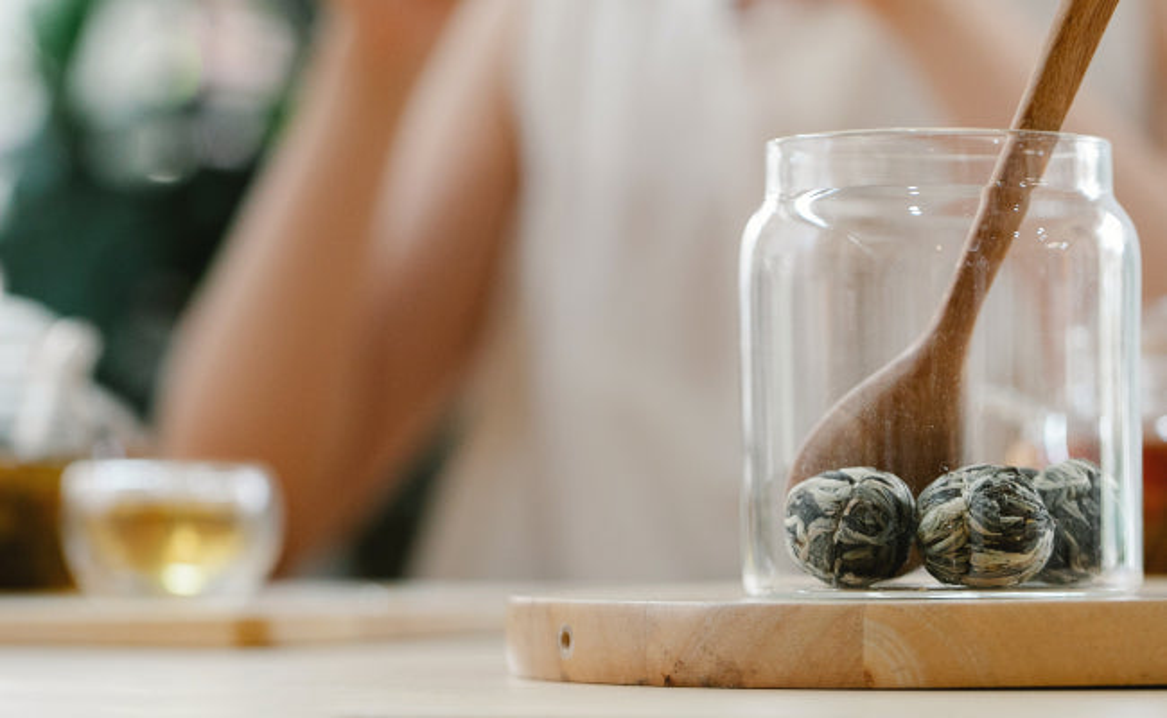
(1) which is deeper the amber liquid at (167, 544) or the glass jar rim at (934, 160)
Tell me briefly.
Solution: That's the amber liquid.
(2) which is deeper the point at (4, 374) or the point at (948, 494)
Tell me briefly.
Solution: That's the point at (4, 374).
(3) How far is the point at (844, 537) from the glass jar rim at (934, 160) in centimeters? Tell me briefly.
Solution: roughly 7.9 cm
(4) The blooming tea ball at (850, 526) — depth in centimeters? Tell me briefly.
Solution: 50.8 cm, roughly.
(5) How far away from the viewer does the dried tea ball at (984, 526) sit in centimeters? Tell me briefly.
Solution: It's 50.1 cm away.
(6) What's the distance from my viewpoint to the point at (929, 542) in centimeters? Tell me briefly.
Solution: Close to 50.7 cm.
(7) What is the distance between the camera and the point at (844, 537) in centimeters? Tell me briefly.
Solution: It's roughly 50.9 cm from the lens.
